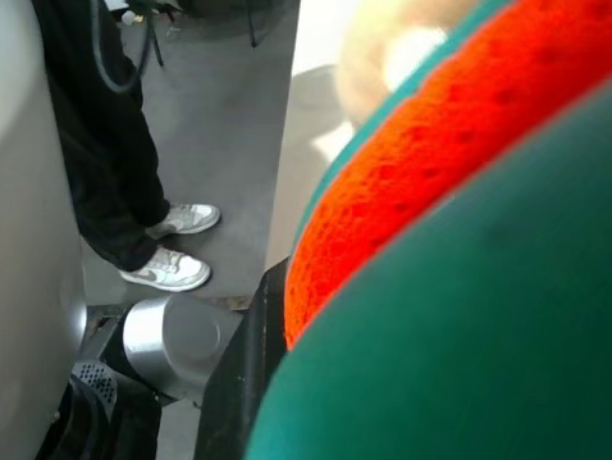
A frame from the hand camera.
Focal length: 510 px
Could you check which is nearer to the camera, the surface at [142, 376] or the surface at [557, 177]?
the surface at [557, 177]
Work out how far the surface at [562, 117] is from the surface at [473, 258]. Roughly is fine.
approximately 2 centimetres
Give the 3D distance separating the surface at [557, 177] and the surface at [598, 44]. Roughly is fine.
approximately 2 centimetres
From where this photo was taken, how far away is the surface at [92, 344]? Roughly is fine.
approximately 34 centimetres
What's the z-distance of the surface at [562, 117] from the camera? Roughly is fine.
approximately 6 centimetres
